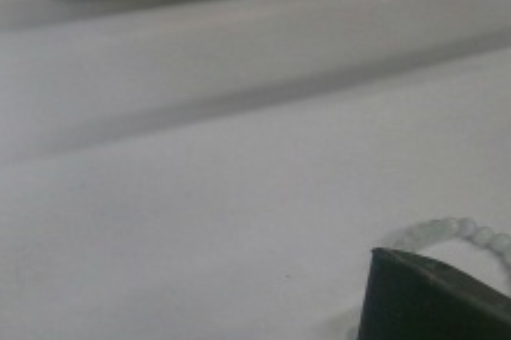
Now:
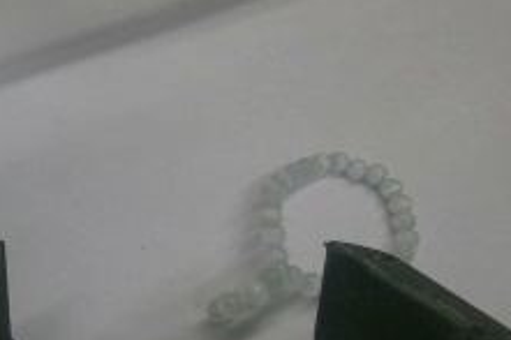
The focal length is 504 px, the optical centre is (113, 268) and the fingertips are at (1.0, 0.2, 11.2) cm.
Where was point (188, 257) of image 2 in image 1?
[327, 290]
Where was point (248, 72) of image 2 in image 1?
[385, 140]
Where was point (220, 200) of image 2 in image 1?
[357, 246]
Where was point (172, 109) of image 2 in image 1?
[316, 164]
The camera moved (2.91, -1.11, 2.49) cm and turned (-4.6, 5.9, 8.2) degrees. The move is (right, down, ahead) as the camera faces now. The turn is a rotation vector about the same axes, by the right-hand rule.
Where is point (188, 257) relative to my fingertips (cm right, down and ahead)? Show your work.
Same point in image 1: (327, 290)
Lens distortion: small
Corrected for the turn = (327, 290) rotated by (4.6, -5.9, -8.2) degrees = (267, 223)
Parallax in x = 267 - 188 = 79 px
Pixels from centre = 267 - 113 = 154 px
Depth = (focal length × move right - pixels from centre × move ahead) / parallax = (504 × 2.91 - 154 × 2.49) / 79 = (1466.64 - 383.46) / 79 = 1083.18 / 79 = 13.7 cm
Right of the camera = (x - centre x) × depth / focal length = (188 - 113) × 13.7 / 504 = 2.0 cm
Down from the camera = (y - centre y) × depth / focal length = (257 - 268) × 13.7 / 504 = -0.3 cm
From the fingertips = (right, down, depth) - fingertips = (2.0, -0.3, 13.7) - (1.0, 0.2, 11.2) = (1.0, -0.5, 2.5) cm
Between the fingers? no
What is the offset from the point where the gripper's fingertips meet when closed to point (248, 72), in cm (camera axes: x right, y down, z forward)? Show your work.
Same point in image 1: (385, 140)
Lens distortion: small
Corrected for the turn = (385, 140) rotated by (4.6, -5.9, -8.2) degrees = (305, 70)
Parallax in x = 305 - 248 = 57 px
Pixels from centre = 305 - 113 = 192 px
Depth = (focal length × move right - pixels from centre × move ahead) / parallax = (504 × 2.91 - 192 × 2.49) / 57 = (1466.64 - 478.08) / 57 = 988.56 / 57 = 17.3 cm
Right of the camera = (x - centre x) × depth / focal length = (248 - 113) × 17.3 / 504 = 4.6 cm
Down from the camera = (y - centre y) × depth / focal length = (72 - 268) × 17.3 / 504 = -6.7 cm
From the fingertips = (right, down, depth) - fingertips = (4.6, -6.7, 17.3) - (1.0, 0.2, 11.2) = (3.6, -6.9, 6.1) cm
Between the fingers? no
